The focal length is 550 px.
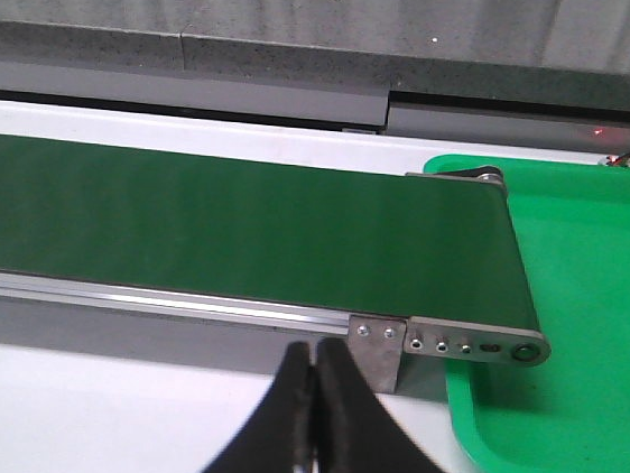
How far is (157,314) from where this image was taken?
34.3cm

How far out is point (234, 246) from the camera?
1.202 ft

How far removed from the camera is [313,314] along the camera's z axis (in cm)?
33.1

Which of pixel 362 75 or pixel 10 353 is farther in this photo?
pixel 362 75

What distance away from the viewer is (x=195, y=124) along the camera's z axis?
0.63 m

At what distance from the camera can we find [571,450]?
0.34 m

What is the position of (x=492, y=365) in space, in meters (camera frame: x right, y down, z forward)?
(0.122, 0.089, 0.383)

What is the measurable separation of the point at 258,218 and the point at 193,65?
0.905 feet

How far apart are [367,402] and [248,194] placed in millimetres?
334

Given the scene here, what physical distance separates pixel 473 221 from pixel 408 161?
20.6 centimetres

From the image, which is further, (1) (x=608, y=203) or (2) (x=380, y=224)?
(1) (x=608, y=203)

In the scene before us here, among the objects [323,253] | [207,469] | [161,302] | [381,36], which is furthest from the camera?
[381,36]

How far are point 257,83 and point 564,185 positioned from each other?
0.33 meters

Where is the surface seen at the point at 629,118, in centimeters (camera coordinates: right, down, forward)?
(33.6, -12.6, 59.5)

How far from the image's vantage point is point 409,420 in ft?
1.16

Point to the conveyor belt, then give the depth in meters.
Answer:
(239, 230), 0.379 meters

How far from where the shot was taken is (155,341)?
0.39m

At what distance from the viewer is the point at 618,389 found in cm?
37.2
